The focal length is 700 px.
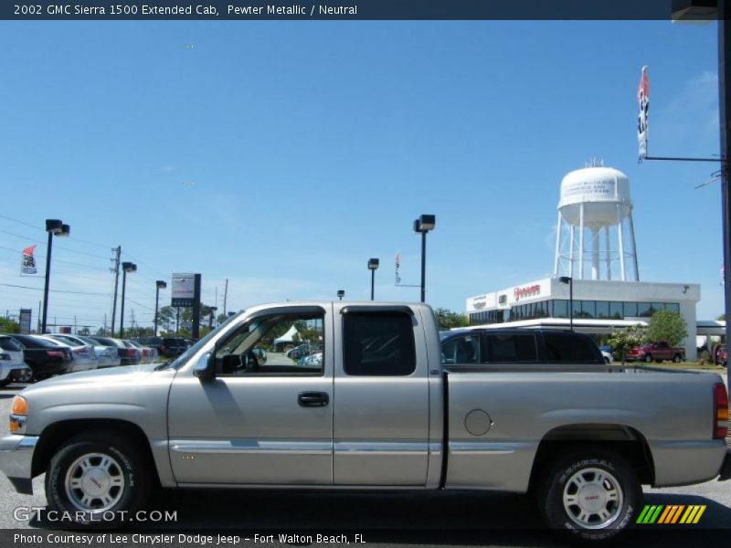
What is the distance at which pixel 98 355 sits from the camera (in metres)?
25.1

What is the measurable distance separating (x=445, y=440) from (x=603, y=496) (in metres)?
1.34

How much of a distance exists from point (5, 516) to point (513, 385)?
4446 mm

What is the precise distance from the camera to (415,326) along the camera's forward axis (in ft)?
19.1

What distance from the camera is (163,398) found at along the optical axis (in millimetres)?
5598

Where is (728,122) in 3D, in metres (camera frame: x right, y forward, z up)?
(5.60, 10.85, 2.33)

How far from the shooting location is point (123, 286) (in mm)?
51750

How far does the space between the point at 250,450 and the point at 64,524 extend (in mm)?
1659

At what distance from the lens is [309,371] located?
19.0 feet

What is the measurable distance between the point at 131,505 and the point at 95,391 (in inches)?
37.3

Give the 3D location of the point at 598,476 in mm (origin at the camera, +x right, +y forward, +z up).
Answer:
(1861, 5609, -1613)

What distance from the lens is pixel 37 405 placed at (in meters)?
5.64

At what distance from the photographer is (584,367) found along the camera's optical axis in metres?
7.31

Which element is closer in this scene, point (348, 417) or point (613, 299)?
point (348, 417)

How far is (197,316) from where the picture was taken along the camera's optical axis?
43.3 meters

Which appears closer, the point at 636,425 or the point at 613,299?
the point at 636,425

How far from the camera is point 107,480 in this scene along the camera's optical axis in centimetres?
562

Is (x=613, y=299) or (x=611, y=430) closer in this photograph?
(x=611, y=430)

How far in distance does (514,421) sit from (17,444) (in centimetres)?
396

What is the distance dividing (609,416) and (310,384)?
2364 mm

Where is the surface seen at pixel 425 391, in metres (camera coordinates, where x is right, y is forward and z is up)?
(0.47, 5.55, -0.93)
